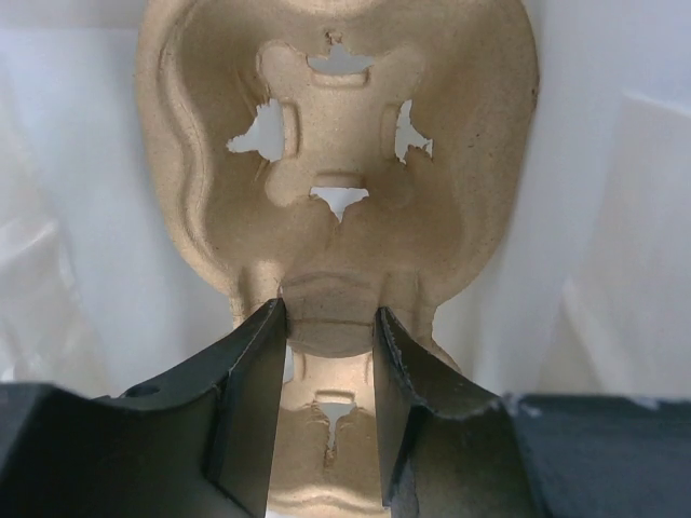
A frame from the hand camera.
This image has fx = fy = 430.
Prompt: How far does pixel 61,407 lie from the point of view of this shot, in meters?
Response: 0.037 meters

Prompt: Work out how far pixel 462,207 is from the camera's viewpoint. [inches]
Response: 4.9 inches

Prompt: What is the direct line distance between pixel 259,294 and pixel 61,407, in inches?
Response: 4.3 inches

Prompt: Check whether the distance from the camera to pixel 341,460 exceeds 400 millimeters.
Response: no

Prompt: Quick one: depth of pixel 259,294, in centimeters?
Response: 14.6 centimeters

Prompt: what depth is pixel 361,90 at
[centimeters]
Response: 14.4 centimeters

